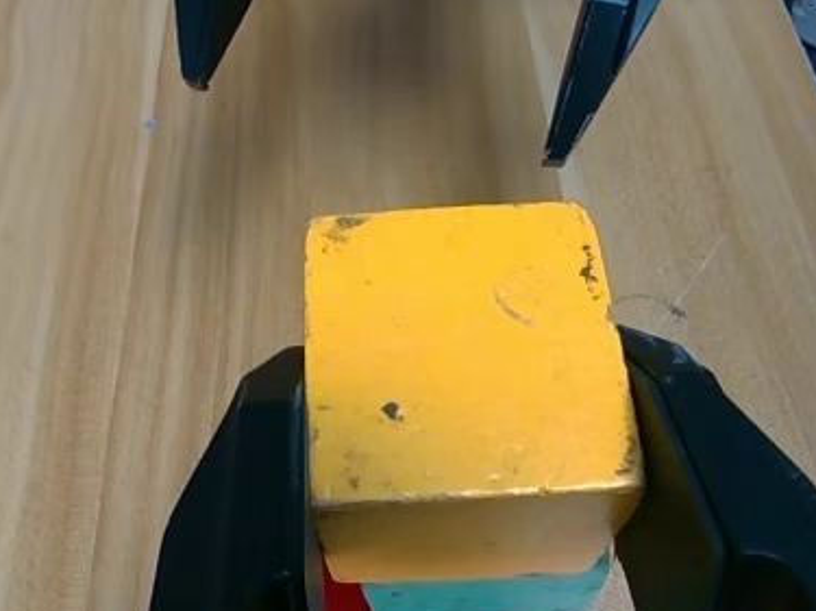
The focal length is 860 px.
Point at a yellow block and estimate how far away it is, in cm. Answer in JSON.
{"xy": [466, 381], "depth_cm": 10.7}
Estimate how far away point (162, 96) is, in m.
0.31
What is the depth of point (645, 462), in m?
0.10
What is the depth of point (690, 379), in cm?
10.3
